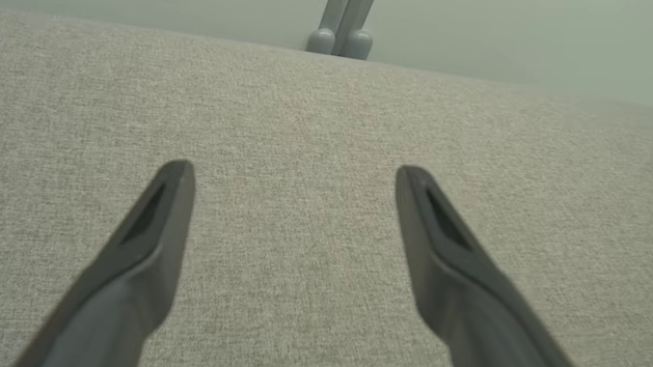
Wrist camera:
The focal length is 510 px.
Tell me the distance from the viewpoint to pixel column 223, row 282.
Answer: ~20.9 centimeters
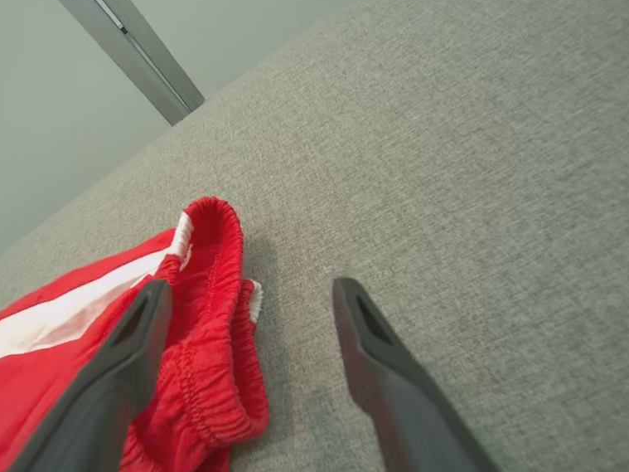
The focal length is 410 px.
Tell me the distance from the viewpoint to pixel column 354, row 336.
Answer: ~9.1 centimeters
